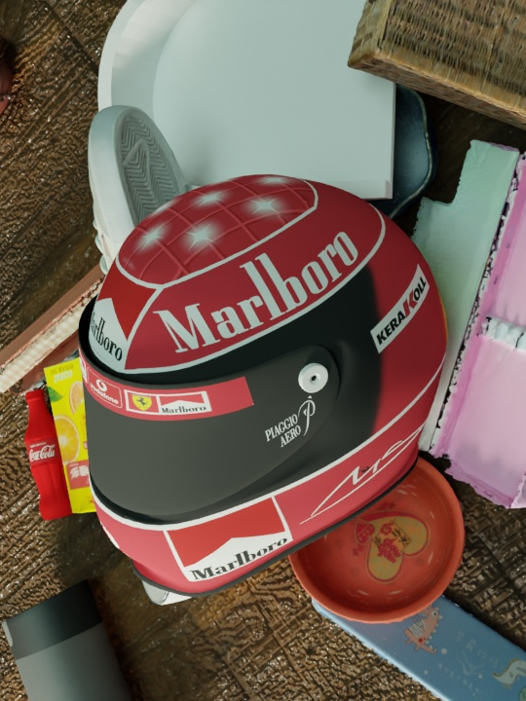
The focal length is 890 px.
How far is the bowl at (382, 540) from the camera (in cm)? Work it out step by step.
Endpoints: (314, 600), (455, 494)
True size ≈ 13.2 cm
Size in pixels = √((455 − 314)² + (600 − 494)²) = 176 px
Depth = focal length × true size / size in pixels = 890 × 13.2 / 176 = 66.8 cm
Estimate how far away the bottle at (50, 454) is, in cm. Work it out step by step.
Endpoints: (31, 390), (56, 519)
True size ≈ 12.1 cm
Size in pixels = √((56 − 31)² + (519 − 390)²) = 131 px
Depth = focal length × true size / size in pixels = 890 × 12.1 / 131 = 82.2 cm
